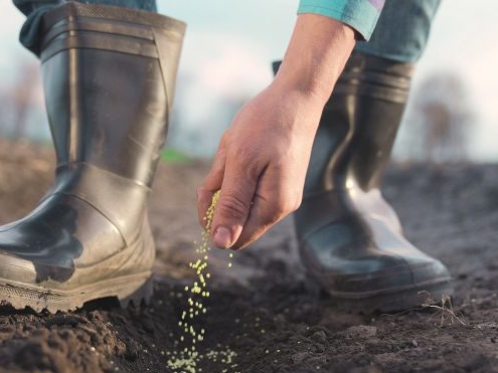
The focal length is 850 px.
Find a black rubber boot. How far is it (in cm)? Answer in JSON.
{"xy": [357, 201], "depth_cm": 104.4}
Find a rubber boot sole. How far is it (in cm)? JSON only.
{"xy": [24, 293], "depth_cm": 83.2}
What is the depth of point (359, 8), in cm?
76.4
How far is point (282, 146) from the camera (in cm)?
74.0
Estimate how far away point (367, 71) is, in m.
1.018
